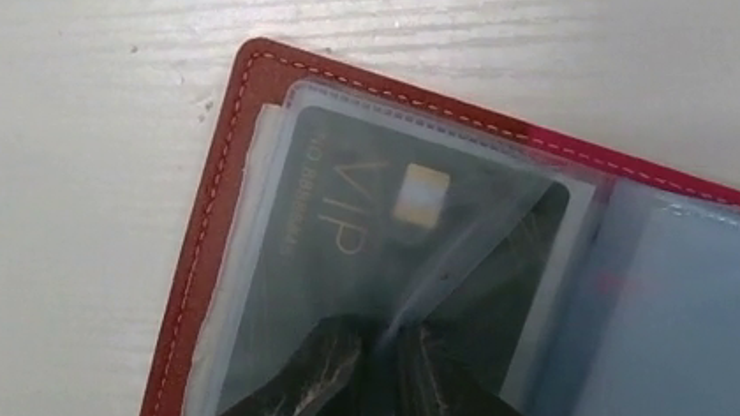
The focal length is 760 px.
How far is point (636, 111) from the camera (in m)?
0.146
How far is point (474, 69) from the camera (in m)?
0.148
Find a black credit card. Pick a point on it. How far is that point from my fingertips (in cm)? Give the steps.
Where the fingertips would meet: pixel (377, 342), depth: about 14.9 cm
Black credit card: pixel (383, 198), depth: about 15.3 cm
Ahead = object depth - fingertip depth = 15.3 - 14.9 = 0.4 cm
Right of the fingertips: about 0.1 cm
Down from the fingertips: about -2.8 cm
Total distance = sqrt(ahead^2 + right^2 + down^2) = sqrt(0.4^2 + 0.1^2 + (-2.8)^2) = 2.8 cm
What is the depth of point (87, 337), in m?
0.166
